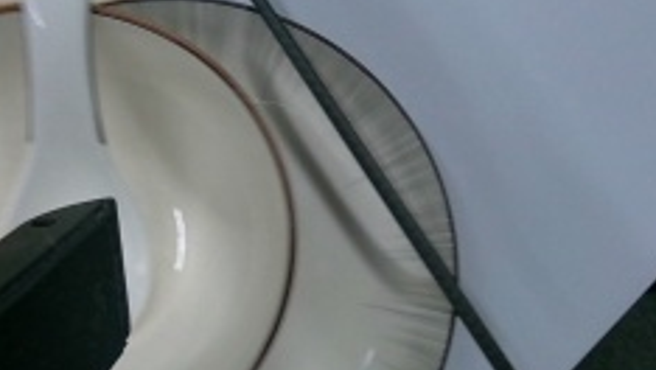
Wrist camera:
In this image, the depth of the spot at (189, 60) is roughly 6.3 in.
The distance from the camera to the spot at (637, 152) exceeds that to the spot at (99, 264) by 7.1 in.
The camera sees the spot at (214, 65) at a depth of 6.2 in.
The nearer to the camera, of the spot at (278, 217) and the spot at (489, 119), is the spot at (278, 217).
Looking through the camera, the spot at (1, 362) is about 2.5 in away.
Straight-line distance, the spot at (637, 152) to the spot at (99, 264): 9.8 in.
Straight-line distance, the spot at (189, 60) to the spot at (1, 362): 4.2 in.
